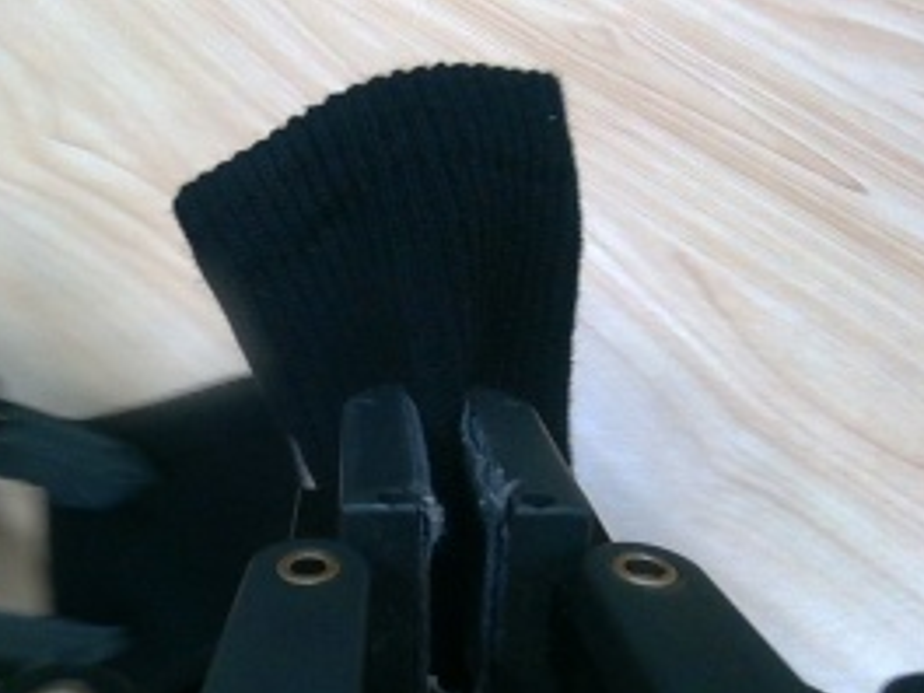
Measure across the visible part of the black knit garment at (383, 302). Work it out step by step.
Actual size ≈ 5.0 cm
Opposite edges: (252, 366), (577, 209)
Apparent size = √((577 − 252)² + (366 − 209)²) = 361 px
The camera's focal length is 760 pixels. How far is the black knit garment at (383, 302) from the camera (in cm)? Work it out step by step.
Depth = focal length × actual size / apparent size = 760 × 5.0 / 361 = 10.5 cm
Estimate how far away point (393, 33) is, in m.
0.278
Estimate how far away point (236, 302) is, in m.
0.101
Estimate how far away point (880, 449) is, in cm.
19.8
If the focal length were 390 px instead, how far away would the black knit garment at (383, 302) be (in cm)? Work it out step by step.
Depth = focal length × actual size / apparent size = 390 × 5.0 / 361 = 5.4 cm
